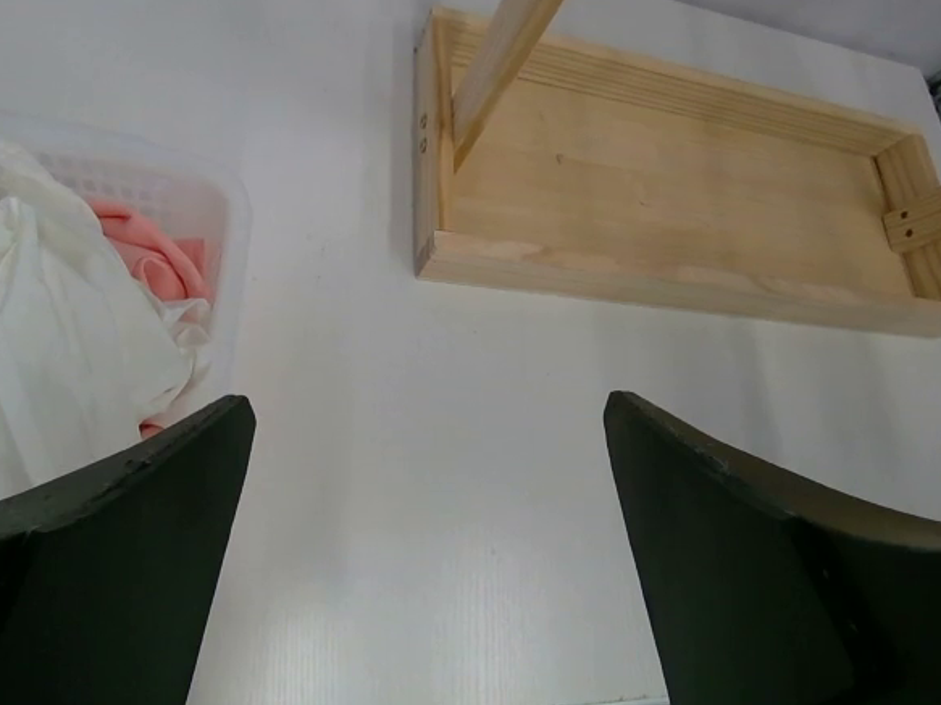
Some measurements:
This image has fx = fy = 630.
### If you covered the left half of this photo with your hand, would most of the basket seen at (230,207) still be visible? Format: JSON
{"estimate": "no"}

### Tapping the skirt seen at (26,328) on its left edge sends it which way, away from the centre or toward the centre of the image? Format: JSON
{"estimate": "toward the centre"}

